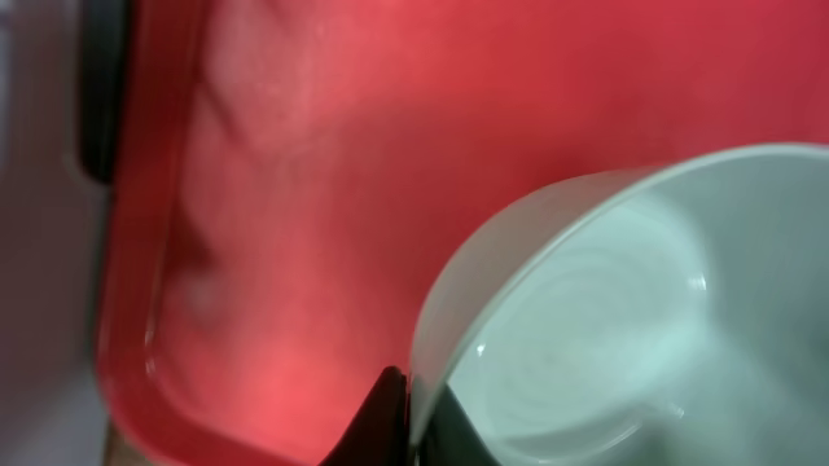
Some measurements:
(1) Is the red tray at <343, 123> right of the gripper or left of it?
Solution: left
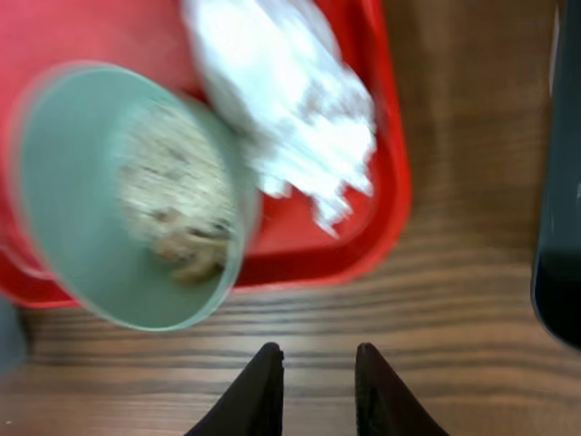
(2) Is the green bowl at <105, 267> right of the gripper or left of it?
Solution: left
